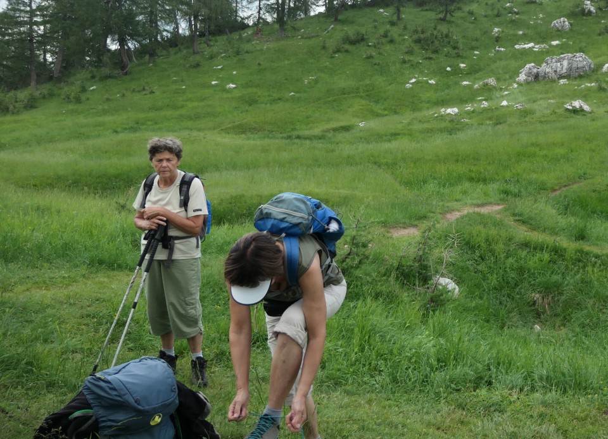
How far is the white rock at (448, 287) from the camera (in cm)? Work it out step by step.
Edges: (433, 278), (459, 292)
True span ≈ 42.7 cm
Span in pixels = √((459 - 433)² + (292 - 278)²) = 30 px
Focal length ≈ 540 px
Distance from the camera = focal length · true span / span in pixels = 540 · 42.7 / 30 = 768.6 cm
